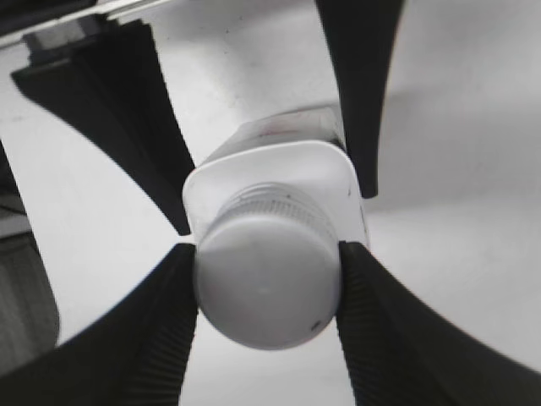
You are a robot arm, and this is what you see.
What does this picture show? A close-up wrist-camera view shows dark gripper fingers around a round white cap-like object, with a white rounded-corner piece behind it and a pale surface in the background.
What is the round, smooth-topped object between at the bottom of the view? Two dark gripper fingers
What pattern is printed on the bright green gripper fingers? The gripper fingers are black, not bright green, and have no visible printed pattern.
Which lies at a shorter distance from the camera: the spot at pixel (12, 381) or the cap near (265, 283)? the spot at pixel (12, 381)
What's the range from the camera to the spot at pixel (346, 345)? 109 mm
